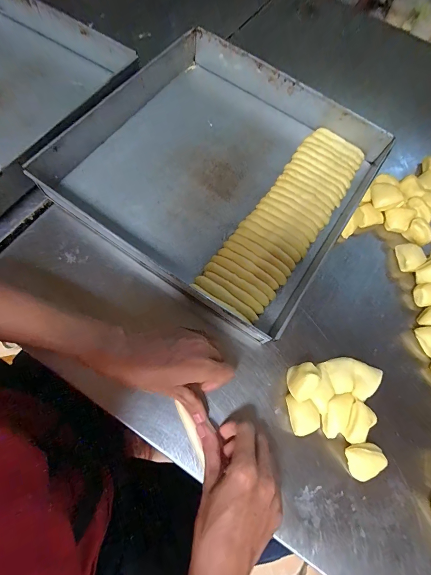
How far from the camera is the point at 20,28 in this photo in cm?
58.5

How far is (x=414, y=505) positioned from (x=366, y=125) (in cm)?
56.0

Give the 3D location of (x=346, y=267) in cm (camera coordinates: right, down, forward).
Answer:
(20.6, -3.2, 44.4)

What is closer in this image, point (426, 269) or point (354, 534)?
point (354, 534)

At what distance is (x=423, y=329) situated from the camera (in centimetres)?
40.3

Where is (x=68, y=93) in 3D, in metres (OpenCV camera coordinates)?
(-0.336, -0.441, 0.640)

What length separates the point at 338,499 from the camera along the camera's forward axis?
338 mm

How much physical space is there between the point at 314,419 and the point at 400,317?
214 mm

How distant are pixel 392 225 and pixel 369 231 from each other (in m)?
0.04

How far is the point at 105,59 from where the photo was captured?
54.8 centimetres

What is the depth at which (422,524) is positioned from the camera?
1.115 feet

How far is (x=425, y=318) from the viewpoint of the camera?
0.41 m

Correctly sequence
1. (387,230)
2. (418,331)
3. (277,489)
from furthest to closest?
(387,230) > (418,331) > (277,489)

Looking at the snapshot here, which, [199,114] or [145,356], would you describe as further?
[199,114]

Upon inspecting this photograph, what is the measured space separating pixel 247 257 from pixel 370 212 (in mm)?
219

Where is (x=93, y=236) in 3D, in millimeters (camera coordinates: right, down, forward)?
(-179, -75, 412)

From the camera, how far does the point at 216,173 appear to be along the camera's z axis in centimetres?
48.1

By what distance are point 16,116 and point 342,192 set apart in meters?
0.69

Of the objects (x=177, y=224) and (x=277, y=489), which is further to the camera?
(x=177, y=224)

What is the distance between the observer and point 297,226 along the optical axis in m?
0.44

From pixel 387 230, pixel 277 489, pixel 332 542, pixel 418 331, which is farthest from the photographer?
pixel 387 230

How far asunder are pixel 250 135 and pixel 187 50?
7.51 inches

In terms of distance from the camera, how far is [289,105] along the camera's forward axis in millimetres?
521
